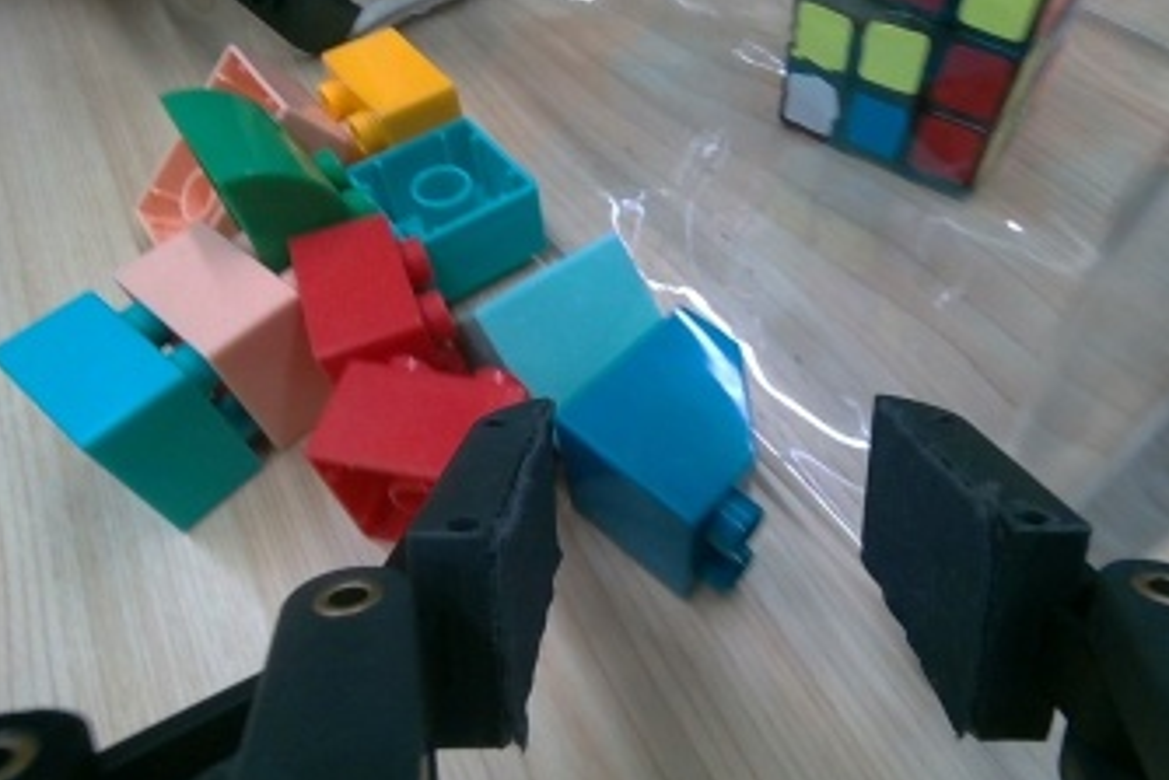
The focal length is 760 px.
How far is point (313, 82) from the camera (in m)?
0.227
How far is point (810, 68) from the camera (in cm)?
19.7
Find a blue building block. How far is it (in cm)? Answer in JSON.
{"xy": [124, 393], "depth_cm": 12.5}
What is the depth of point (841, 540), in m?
0.143
